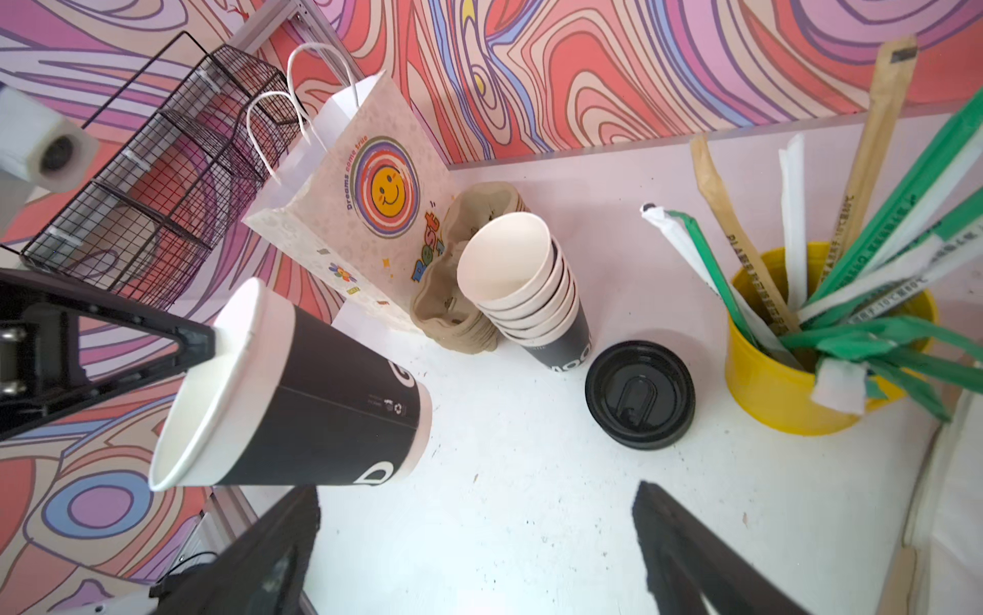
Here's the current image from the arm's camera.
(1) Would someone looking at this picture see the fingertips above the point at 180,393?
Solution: no
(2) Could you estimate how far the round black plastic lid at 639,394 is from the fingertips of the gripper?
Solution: 28.2 cm
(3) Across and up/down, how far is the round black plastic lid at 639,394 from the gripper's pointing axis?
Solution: 15.5 cm right, then 12.9 cm down
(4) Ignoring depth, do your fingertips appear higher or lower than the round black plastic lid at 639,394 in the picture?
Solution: lower
